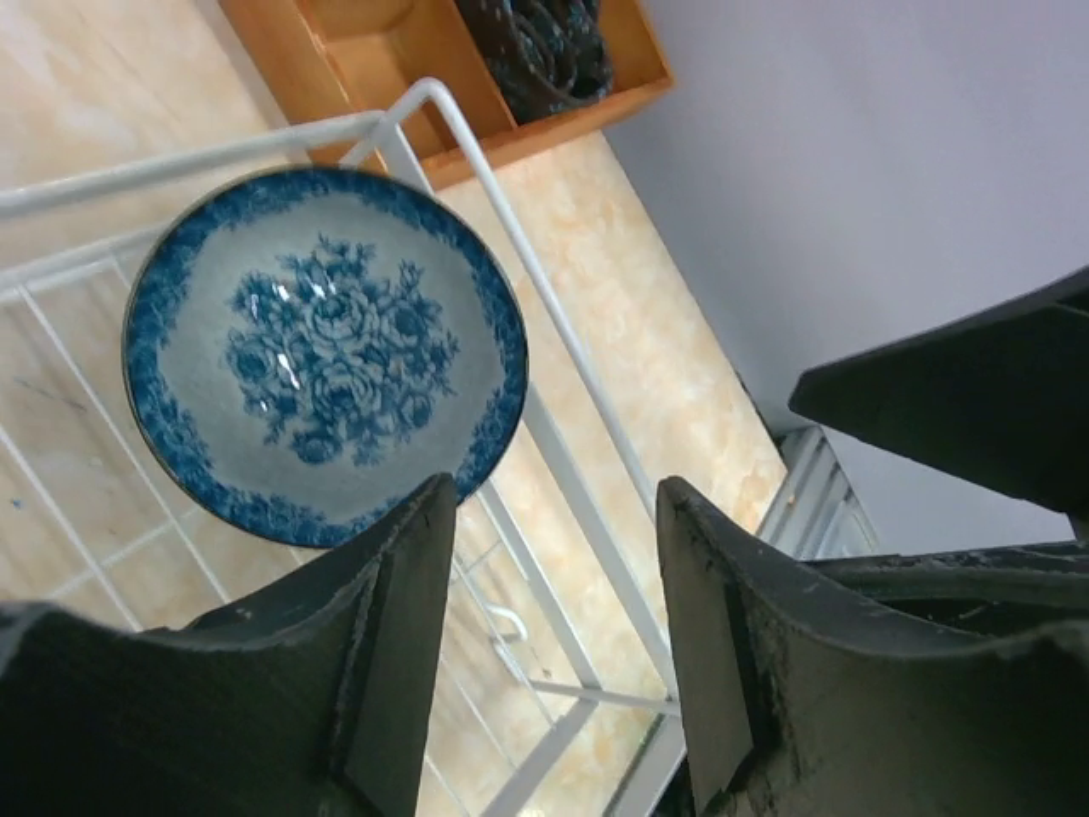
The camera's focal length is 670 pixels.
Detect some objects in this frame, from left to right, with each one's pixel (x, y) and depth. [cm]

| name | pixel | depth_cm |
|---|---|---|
| blue floral plate | [303, 348] | 22.8 |
| wooden organizer box | [319, 60] | 28.1 |
| white dish rack | [368, 133] | 22.0 |

